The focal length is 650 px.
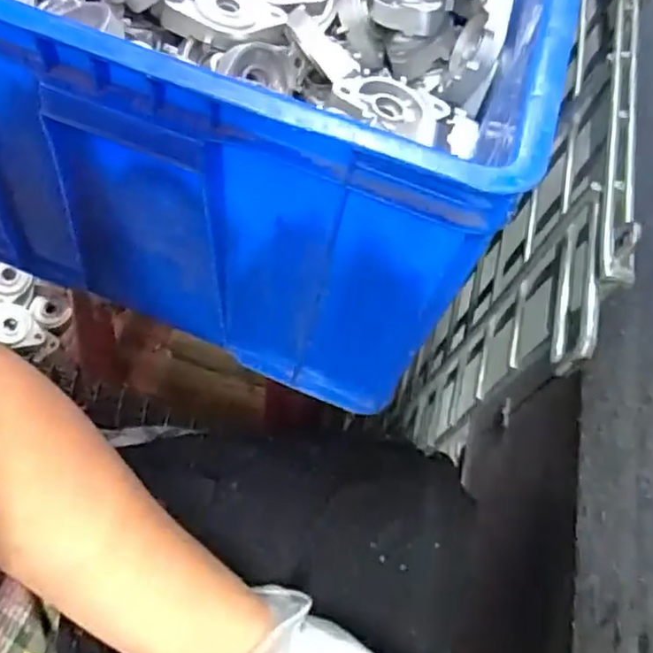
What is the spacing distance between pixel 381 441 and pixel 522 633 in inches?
13.71

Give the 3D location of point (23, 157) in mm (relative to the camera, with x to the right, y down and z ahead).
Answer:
(-204, -115, 412)

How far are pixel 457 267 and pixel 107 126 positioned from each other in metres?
0.20

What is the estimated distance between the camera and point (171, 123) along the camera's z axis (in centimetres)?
31.6

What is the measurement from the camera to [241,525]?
448 millimetres

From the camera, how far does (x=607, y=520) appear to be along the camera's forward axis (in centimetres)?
38.5

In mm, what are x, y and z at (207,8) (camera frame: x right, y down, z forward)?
(-98, -262, 488)

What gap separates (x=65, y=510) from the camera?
0.36 m

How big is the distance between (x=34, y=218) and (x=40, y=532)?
23.3 cm

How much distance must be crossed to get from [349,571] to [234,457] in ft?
0.33

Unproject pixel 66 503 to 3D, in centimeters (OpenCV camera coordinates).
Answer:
(-13.9, 8.8, 36.2)

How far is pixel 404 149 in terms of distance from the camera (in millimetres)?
285

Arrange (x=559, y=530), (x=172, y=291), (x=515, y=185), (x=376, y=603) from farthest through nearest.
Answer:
1. (x=559, y=530)
2. (x=172, y=291)
3. (x=376, y=603)
4. (x=515, y=185)

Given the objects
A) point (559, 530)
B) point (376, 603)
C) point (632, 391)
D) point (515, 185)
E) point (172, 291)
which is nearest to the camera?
point (515, 185)

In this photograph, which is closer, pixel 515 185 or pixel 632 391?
pixel 515 185

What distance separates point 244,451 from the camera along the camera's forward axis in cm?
47.5

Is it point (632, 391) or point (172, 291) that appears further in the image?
point (172, 291)

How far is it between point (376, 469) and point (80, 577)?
203mm

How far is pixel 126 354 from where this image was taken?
103.1 cm

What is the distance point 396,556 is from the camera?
467mm

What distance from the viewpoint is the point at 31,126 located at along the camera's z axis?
378mm

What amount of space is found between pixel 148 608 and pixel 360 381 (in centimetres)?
20.1
